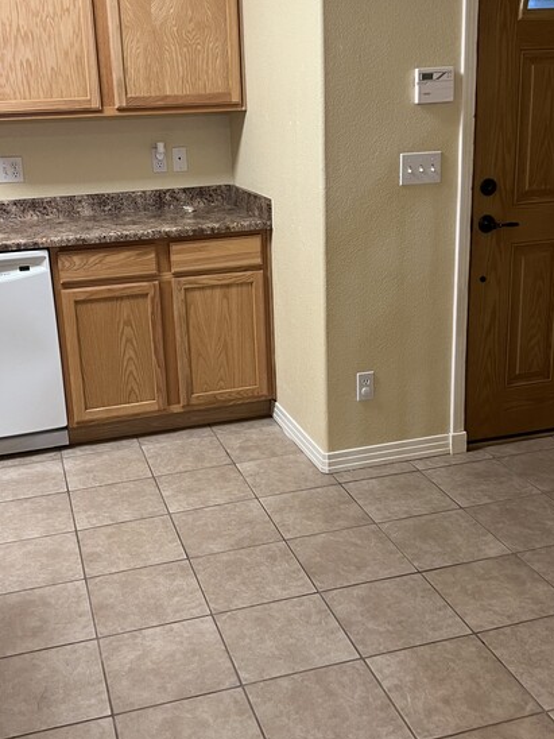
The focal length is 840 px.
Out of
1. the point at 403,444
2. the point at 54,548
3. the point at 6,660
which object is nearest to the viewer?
the point at 6,660

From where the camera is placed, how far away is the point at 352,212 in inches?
119

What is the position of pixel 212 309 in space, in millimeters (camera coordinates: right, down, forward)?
(-280, -260, 3627)

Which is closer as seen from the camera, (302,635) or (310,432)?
(302,635)

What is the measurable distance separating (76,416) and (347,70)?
5.85 ft

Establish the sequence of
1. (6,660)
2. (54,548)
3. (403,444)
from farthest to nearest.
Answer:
(403,444), (54,548), (6,660)

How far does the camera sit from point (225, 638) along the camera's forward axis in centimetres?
234

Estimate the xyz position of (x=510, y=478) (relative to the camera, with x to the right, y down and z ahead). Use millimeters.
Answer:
(881, 408, 3231)

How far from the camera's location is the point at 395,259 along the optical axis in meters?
3.14

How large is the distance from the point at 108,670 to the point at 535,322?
7.06 ft

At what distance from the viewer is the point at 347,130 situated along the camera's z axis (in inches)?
115

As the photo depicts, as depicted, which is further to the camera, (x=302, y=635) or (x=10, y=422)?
(x=10, y=422)

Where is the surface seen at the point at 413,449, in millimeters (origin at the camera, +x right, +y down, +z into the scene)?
(545, 320, 3412)

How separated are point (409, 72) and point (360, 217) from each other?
53 centimetres

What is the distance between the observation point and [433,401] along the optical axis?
3.38 meters

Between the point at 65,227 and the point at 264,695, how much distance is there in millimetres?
2215

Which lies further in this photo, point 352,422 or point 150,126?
point 150,126

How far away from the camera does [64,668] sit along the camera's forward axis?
2.24 meters

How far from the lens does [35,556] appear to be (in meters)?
2.79

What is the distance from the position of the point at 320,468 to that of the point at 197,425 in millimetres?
725

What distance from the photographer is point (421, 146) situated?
304 cm

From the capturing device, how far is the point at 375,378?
3.26 metres

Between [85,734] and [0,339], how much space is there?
180cm
